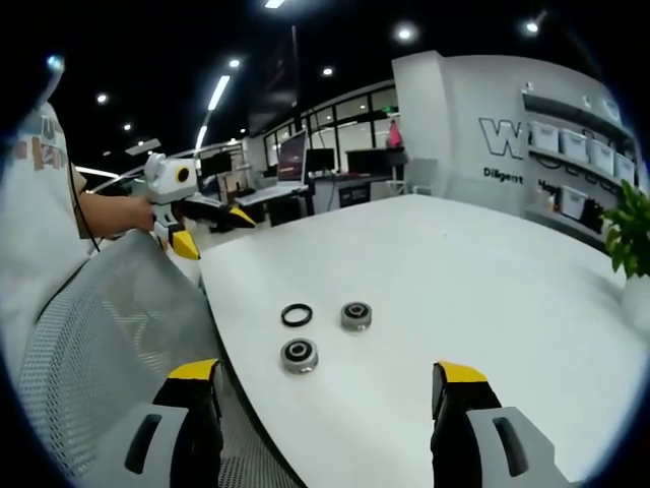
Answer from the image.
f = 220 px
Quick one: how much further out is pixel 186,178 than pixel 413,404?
Around 3.9 in

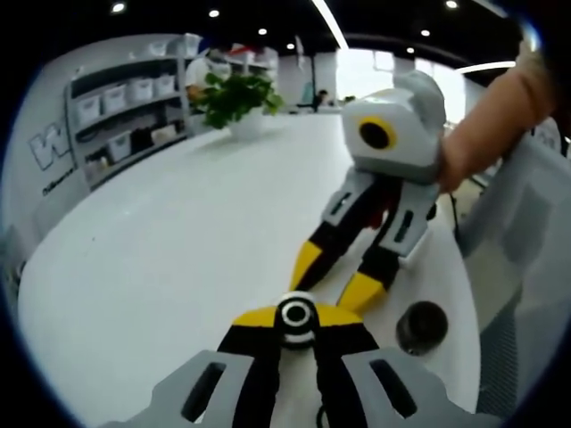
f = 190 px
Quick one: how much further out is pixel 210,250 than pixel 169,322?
Around 3.0 in

